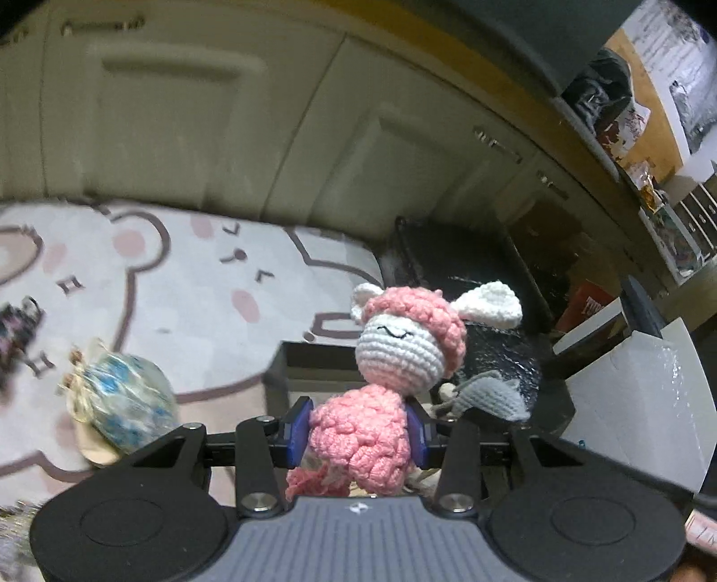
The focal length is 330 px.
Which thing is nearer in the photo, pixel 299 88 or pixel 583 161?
pixel 299 88

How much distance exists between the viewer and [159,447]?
0.246ft

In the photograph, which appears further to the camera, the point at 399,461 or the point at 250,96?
the point at 250,96

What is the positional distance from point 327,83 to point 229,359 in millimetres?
339

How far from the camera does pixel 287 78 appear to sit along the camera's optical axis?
0.323 meters

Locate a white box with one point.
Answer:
[636, 403]

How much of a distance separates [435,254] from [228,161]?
30.4 cm

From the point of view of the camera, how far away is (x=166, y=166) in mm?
355

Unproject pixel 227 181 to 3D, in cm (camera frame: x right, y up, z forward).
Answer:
(-18.0, 17.5, 40.5)

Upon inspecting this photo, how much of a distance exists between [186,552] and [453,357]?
124mm

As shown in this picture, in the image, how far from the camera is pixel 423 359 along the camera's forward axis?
13.2 cm

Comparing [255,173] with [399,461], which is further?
[255,173]

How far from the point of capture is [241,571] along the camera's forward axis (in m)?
0.038

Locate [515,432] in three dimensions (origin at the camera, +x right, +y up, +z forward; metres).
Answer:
(0.044, -0.035, 0.086)

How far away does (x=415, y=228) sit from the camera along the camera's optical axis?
468mm

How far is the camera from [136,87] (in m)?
0.252

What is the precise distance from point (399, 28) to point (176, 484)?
434 millimetres

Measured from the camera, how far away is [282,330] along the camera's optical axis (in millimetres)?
378

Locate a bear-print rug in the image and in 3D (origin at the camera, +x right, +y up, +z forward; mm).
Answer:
(179,278), at (-206, 38, 342)
